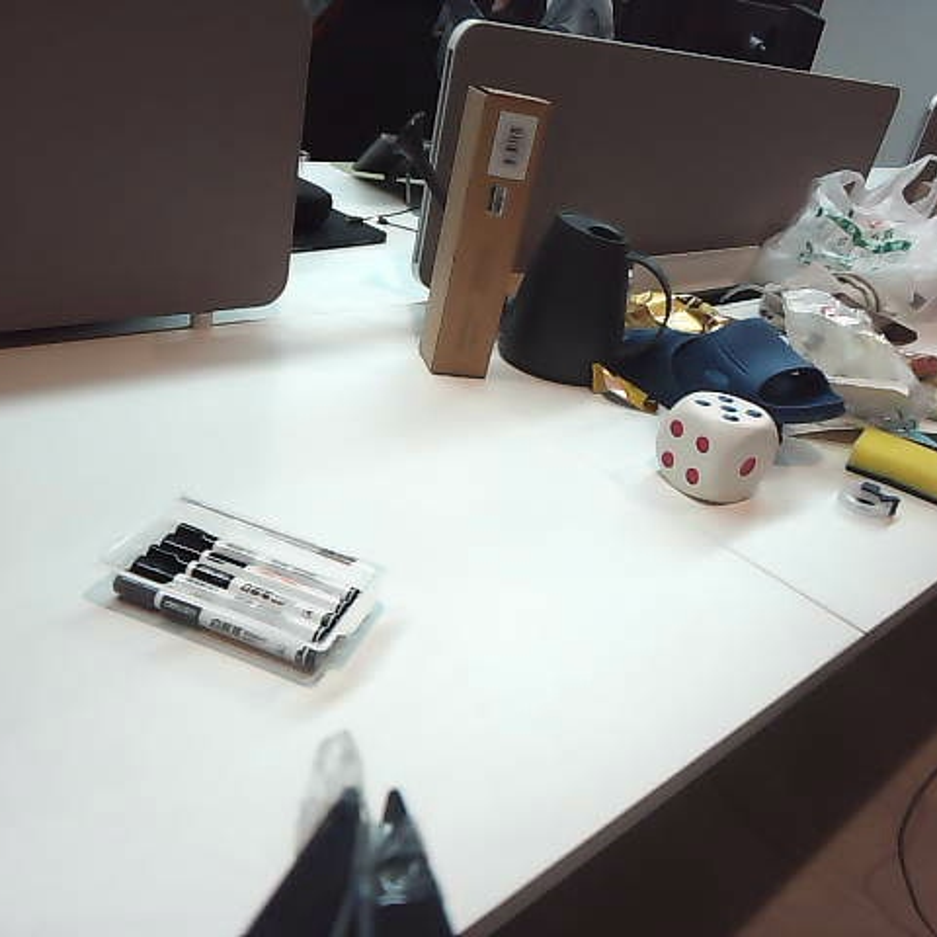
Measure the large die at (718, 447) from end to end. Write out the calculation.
Real size ~ 10.7 cm
Opposite edges: (658, 433), (771, 461)
Size in the image = sqrt((771 - 658)**2 + (461 - 433)**2) = 116 px
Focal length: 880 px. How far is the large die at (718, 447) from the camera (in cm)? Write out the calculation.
Distance = focal length * real size / size in the image = 880 * 10.7 / 116 = 81.2 cm
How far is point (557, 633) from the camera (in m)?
0.623
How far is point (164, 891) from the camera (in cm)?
41.0
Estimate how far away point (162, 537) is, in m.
0.611
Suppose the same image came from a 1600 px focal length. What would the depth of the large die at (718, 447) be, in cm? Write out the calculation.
Distance = focal length * real size / size in the image = 1600 * 10.7 / 116 = 147.6 cm
